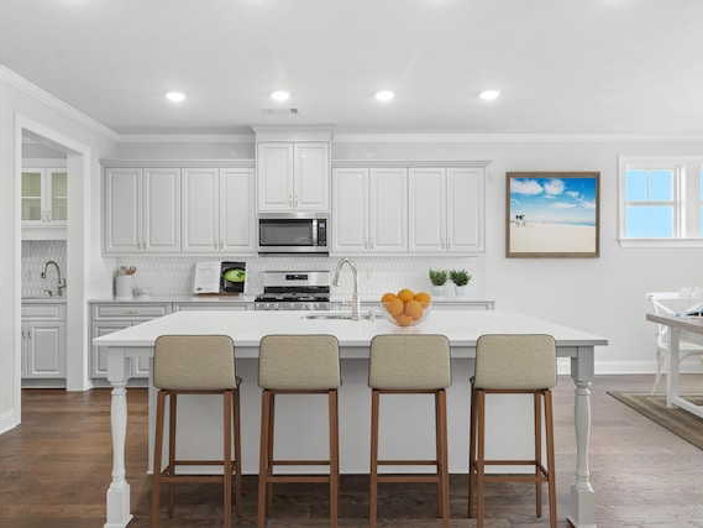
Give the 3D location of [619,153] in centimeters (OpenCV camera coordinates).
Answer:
(294, -121, 648)

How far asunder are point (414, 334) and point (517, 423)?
104 centimetres

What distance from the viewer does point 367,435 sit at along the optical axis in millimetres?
3329

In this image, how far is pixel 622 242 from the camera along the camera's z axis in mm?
6469

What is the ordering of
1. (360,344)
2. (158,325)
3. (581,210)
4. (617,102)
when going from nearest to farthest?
(360,344), (158,325), (617,102), (581,210)

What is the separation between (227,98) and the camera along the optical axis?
4.93 meters

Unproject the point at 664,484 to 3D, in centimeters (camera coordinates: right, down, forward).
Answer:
(177, 124, 334)

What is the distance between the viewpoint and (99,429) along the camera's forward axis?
14.2ft

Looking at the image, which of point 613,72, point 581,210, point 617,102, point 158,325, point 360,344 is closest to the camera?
point 360,344

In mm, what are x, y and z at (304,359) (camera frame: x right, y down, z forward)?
(-215, 434, 2654)

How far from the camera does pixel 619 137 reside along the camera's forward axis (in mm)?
6437

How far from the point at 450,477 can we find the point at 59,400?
12.2ft

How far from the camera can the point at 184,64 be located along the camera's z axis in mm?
4101

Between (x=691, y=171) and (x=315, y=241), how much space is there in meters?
4.23

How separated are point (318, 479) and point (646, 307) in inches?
202

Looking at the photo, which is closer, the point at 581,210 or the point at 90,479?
the point at 90,479

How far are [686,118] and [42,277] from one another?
673cm

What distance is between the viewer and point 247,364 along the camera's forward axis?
327cm

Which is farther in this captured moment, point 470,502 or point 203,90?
point 203,90

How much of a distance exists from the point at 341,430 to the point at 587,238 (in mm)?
4237

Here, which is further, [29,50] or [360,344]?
[29,50]

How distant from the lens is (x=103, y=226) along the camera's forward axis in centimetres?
604

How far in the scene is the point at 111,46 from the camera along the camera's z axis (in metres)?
3.73
